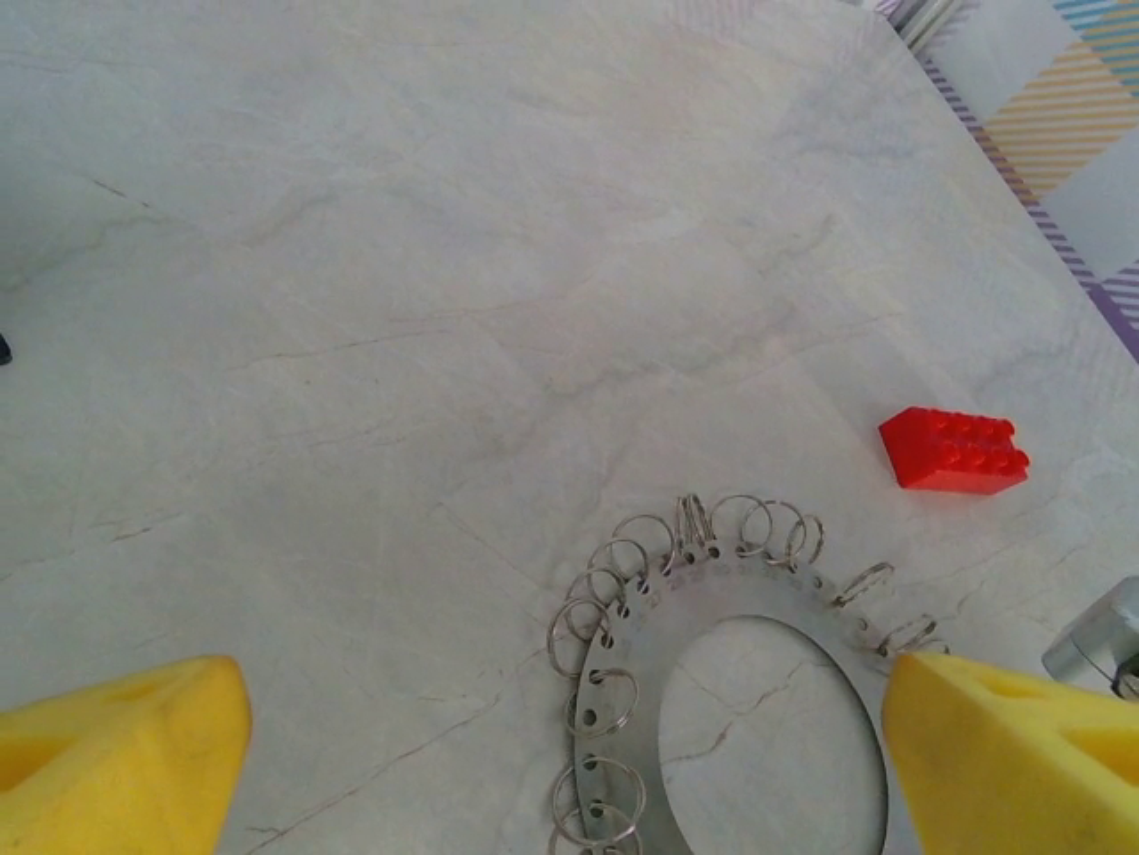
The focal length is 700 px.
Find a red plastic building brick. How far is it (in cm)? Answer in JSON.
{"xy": [954, 453], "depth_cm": 29.6}
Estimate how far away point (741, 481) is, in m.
0.268
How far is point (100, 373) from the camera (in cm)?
18.9
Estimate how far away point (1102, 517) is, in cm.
36.2
